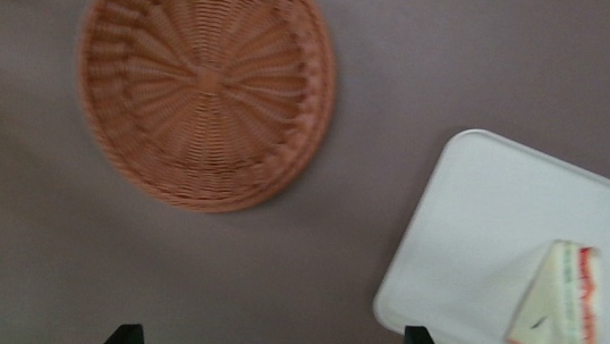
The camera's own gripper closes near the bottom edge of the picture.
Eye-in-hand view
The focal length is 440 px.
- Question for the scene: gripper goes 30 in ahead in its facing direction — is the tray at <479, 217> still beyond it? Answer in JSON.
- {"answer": false}
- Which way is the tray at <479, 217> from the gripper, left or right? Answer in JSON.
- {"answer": "right"}
